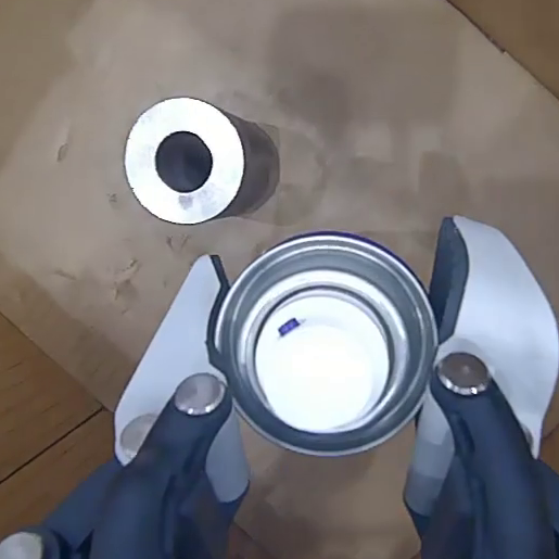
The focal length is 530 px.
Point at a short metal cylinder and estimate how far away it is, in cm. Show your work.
Location: (197, 173)
Edges: (201, 101), (201, 221)
Apparent span = 221 - 101 = 120 px
Real span: about 3.7 cm
Distance = focal length * real span / apparent span = 530 * 3.7 / 120 = 16.3 cm
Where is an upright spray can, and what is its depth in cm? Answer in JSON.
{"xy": [321, 347], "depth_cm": 9.2}
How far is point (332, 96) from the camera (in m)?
0.205
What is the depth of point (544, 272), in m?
0.202
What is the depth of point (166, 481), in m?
0.075
